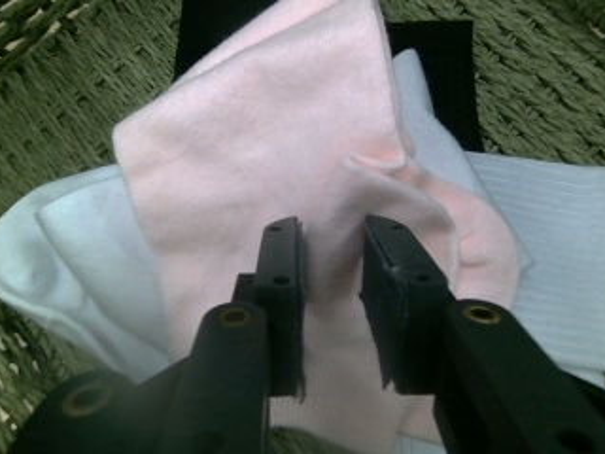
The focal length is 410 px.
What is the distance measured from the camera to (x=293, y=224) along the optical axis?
0.312ft

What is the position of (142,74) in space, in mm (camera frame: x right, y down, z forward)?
(-70, -66, 177)

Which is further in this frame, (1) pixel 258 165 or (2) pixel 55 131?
(2) pixel 55 131

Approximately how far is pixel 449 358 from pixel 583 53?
15.3cm

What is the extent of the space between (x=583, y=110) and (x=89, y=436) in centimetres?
18.4

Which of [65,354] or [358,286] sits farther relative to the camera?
[65,354]

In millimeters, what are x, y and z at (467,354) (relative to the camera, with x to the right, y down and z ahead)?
(24, 19, 61)

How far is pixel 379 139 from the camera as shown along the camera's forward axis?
0.299 ft

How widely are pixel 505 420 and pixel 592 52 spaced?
6.59 inches

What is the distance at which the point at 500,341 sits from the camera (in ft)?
0.204

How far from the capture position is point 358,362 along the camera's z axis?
0.098 metres

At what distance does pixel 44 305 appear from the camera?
13.4 cm

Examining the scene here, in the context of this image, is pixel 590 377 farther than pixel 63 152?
No

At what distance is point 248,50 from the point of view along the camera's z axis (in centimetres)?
9.5

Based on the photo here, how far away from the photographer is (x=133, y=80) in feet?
0.584

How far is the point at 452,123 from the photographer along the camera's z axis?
15.6 centimetres

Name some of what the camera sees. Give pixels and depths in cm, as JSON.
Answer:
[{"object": "pink sock", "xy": [275, 161], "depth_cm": 11.2}, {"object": "black sock", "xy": [439, 57], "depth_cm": 15.7}, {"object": "white sock", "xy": [571, 256], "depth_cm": 14.0}]
